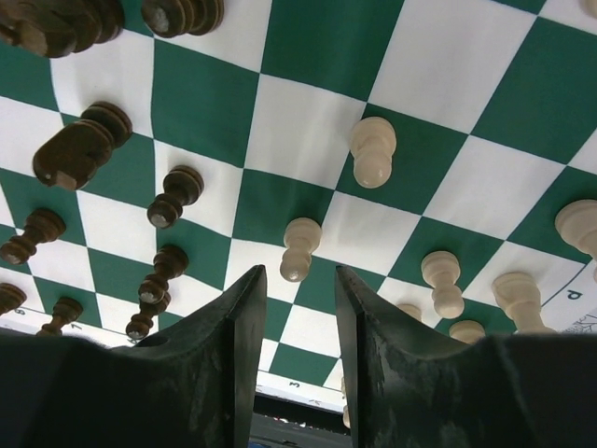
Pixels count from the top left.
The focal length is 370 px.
Q1. How far apart are the jaw tips and the board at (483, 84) in mm? Use a full sentence.
A1. Right now, the board is 94 millimeters from the gripper tips.

Q2. What lateral correction lines the TCP up with the dark brown pawn at (44, 226) in mm? Use a full sentence.
A2. The lateral offset of the dark brown pawn at (44, 226) from the gripper fingertips is 119 millimeters left.

Q3. Looking at this photo, what's the depth of the dark brown pawn at (44, 226) in mm? Use a full sentence.
A3. The depth at the dark brown pawn at (44, 226) is 170 millimeters.

